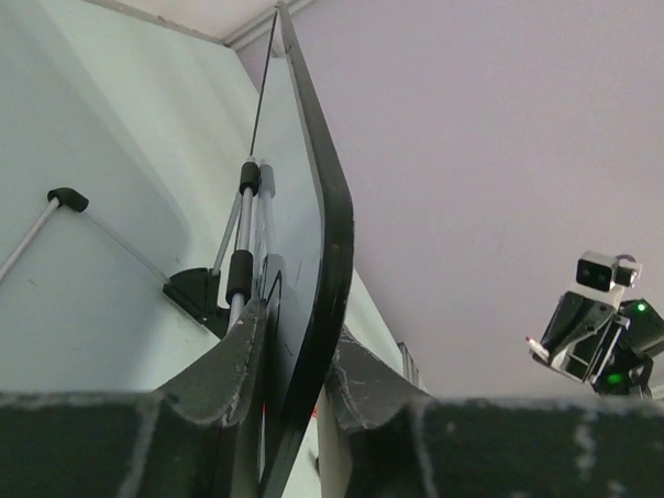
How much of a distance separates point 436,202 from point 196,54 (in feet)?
1.774

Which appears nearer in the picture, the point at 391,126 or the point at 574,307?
the point at 574,307

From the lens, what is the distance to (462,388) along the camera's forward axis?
1.101 meters

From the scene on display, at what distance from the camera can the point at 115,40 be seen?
1.481ft

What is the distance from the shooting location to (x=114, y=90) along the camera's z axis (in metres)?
0.406

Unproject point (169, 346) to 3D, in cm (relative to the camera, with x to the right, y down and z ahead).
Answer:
(-11.3, 6.8, 32.1)

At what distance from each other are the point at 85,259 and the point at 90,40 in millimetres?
239

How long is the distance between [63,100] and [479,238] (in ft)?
2.698

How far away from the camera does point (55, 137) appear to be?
0.304m

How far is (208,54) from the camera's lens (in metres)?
0.717

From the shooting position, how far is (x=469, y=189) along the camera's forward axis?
95.4 centimetres

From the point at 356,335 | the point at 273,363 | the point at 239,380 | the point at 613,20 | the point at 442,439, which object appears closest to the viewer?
the point at 442,439

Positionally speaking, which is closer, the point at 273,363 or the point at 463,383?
the point at 273,363

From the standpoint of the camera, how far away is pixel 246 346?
3.81 inches

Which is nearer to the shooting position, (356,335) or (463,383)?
(356,335)

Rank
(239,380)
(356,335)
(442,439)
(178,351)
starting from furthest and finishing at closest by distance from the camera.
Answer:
(356,335)
(178,351)
(239,380)
(442,439)

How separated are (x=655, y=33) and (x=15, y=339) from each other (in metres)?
1.029

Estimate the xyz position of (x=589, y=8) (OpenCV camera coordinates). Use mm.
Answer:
(443, -416, 840)

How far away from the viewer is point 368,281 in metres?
1.034

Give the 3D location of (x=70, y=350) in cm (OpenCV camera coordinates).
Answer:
(-14.0, 5.4, 24.3)

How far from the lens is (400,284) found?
1.030 meters

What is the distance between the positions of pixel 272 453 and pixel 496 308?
99.9cm

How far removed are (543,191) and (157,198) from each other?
78.5cm
